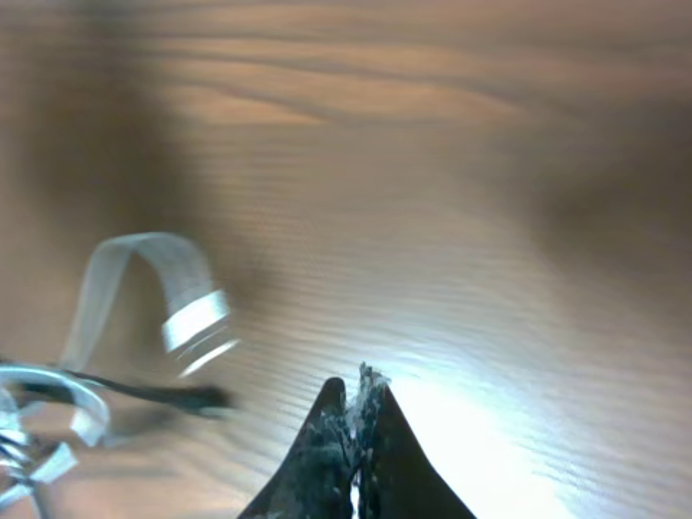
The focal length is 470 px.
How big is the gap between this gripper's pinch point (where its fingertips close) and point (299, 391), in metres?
0.119

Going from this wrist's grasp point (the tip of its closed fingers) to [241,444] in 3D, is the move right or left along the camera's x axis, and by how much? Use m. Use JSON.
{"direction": "left", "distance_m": 0.049}

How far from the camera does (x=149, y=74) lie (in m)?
0.254

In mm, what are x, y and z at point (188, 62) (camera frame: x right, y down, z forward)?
(-83, -103, 243)

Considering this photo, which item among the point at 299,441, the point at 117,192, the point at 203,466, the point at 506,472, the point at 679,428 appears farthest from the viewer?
the point at 117,192

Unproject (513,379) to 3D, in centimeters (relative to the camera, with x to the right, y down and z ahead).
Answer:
(6.2, 4.4, 17.3)

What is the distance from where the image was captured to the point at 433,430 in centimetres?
18.5

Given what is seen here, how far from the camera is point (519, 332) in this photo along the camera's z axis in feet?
0.566

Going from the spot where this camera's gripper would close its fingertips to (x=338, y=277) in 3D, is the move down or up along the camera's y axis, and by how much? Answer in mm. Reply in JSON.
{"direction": "up", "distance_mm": 27}

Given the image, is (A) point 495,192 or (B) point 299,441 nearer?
(B) point 299,441

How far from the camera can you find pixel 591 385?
162mm

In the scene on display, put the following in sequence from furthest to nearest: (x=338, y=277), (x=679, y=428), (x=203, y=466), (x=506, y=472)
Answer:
(x=203, y=466), (x=338, y=277), (x=506, y=472), (x=679, y=428)

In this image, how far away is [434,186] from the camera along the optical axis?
187mm

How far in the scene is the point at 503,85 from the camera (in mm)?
177

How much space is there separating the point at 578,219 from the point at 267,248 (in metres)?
0.131

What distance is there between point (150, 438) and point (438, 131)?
8.31 inches

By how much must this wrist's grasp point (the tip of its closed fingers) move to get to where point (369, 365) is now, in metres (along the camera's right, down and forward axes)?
(0.011, 0.010, 0.101)

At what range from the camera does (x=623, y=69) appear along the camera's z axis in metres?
0.161

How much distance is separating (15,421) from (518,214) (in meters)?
0.324

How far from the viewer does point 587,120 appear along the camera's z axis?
0.543ft

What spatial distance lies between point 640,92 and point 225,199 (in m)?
0.177

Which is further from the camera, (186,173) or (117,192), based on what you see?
(117,192)

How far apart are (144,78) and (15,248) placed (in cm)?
14.6

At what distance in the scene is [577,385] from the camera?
16.4cm

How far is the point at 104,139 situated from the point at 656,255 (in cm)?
27.6

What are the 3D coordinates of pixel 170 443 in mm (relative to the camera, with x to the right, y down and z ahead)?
(-90, 95, 240)
